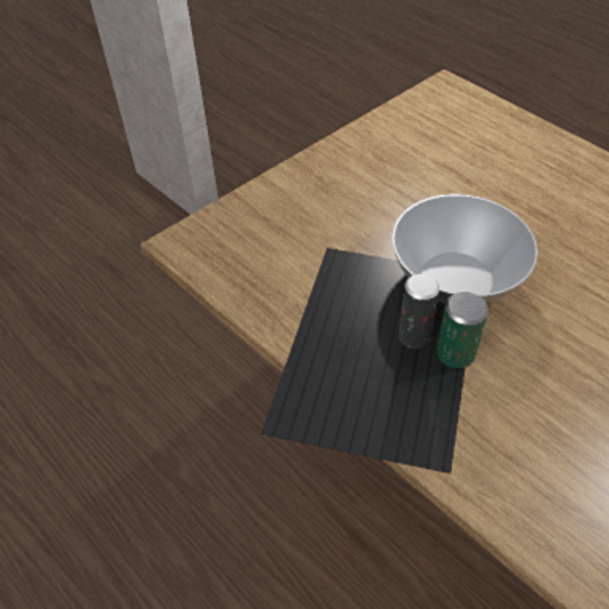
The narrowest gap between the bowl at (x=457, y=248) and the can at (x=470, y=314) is 1.2 cm.
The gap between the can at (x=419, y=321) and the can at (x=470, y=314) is 1.5 cm.
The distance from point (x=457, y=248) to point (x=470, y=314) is 28.1 cm.
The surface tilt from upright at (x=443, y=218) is 31°.
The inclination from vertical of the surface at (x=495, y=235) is 34°.
